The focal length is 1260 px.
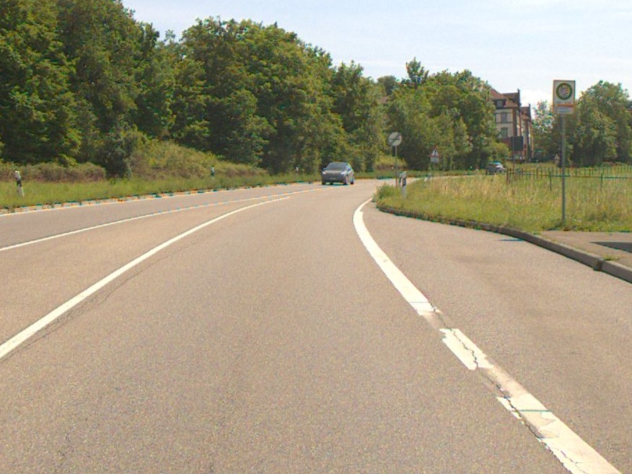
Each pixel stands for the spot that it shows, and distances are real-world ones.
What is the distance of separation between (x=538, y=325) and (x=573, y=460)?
219 inches

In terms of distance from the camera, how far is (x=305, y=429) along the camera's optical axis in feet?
24.4

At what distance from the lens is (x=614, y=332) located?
11829 mm

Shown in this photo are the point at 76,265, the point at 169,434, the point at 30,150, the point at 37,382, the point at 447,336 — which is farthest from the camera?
the point at 30,150

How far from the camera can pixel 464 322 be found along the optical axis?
12526 mm

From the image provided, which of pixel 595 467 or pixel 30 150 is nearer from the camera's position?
pixel 595 467

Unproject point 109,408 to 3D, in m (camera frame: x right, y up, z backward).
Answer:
(-1.30, -1.03, -7.99)

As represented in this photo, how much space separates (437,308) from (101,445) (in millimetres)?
7154

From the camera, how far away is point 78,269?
1803cm

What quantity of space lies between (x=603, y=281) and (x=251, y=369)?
8634mm

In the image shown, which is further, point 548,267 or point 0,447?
point 548,267

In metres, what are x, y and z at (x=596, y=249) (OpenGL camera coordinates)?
(4.55, -0.19, -20.80)

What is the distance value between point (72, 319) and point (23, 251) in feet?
29.6

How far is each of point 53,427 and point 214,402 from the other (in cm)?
120

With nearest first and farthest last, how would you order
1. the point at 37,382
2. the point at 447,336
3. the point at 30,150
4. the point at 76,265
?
the point at 37,382 < the point at 447,336 < the point at 76,265 < the point at 30,150

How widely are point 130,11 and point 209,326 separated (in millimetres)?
60196

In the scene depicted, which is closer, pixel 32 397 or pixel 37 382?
pixel 32 397

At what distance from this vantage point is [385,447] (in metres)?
7.05

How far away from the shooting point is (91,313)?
42.2 ft

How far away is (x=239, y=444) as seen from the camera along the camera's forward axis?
7.13m

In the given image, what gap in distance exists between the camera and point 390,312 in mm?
13234

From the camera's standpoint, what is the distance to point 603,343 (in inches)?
438

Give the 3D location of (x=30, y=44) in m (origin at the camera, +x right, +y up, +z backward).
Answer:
(-13.88, 8.89, -60.32)
